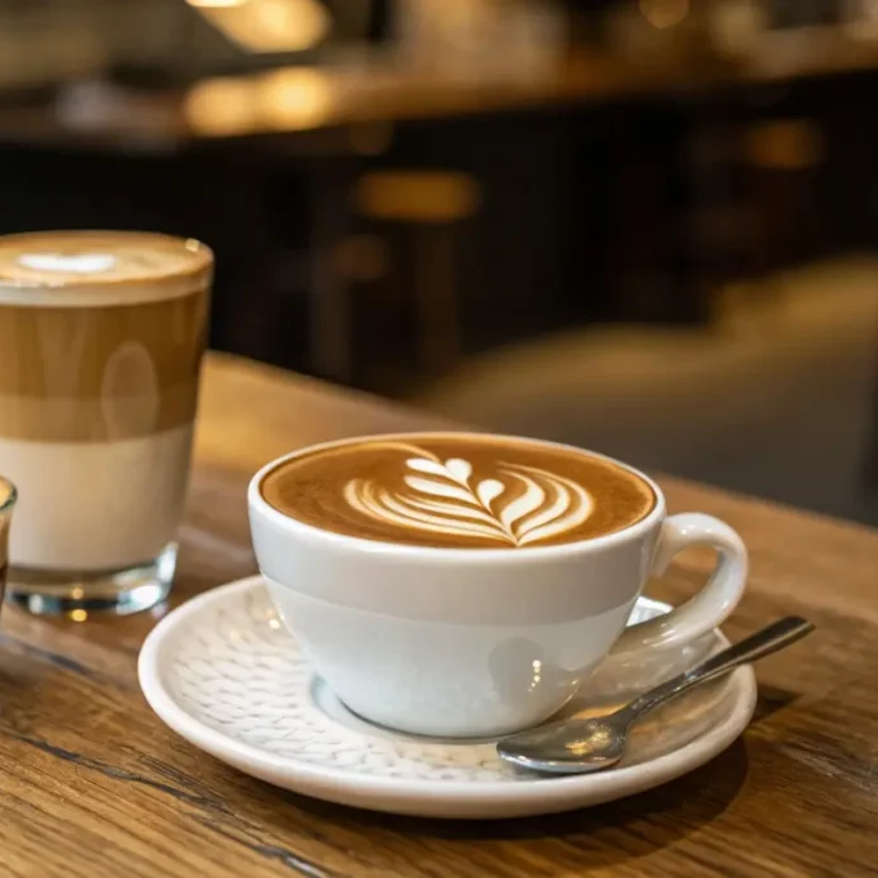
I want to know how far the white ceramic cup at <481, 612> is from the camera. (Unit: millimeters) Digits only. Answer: 553
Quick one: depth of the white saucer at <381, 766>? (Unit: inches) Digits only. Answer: 22.6
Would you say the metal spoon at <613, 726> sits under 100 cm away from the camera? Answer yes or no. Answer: Yes.
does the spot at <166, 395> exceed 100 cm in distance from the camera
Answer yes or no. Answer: No.
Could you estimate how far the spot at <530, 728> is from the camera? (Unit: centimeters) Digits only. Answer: 58.8
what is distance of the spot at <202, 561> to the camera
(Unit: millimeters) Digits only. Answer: 741
